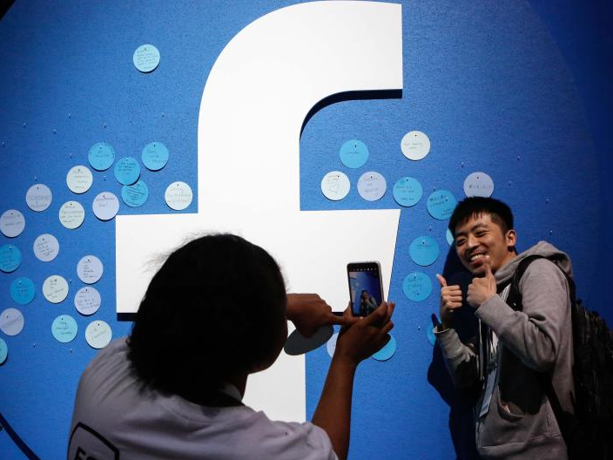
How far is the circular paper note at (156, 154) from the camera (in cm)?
204.3
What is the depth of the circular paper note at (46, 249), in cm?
211.7
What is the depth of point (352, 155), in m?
1.962
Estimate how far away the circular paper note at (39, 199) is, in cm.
212.5
